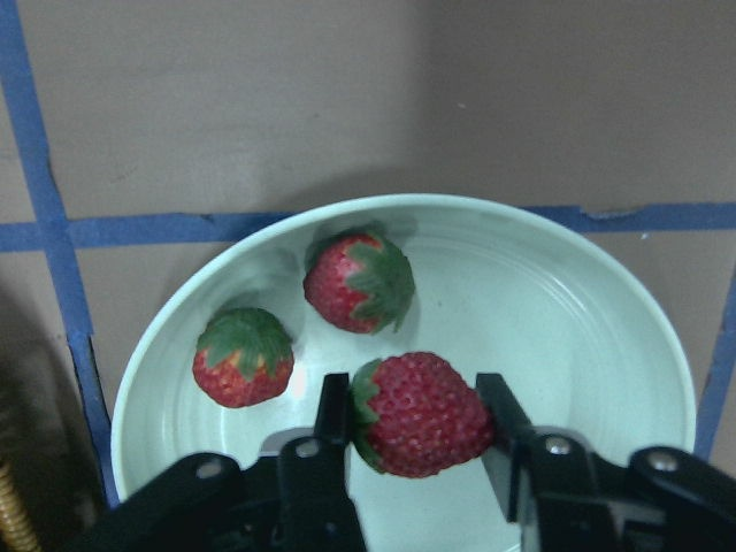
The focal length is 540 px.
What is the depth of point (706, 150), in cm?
17.4
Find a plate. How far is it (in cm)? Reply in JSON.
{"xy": [520, 299], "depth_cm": 18.0}
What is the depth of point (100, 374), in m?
0.194
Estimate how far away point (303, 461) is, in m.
0.106
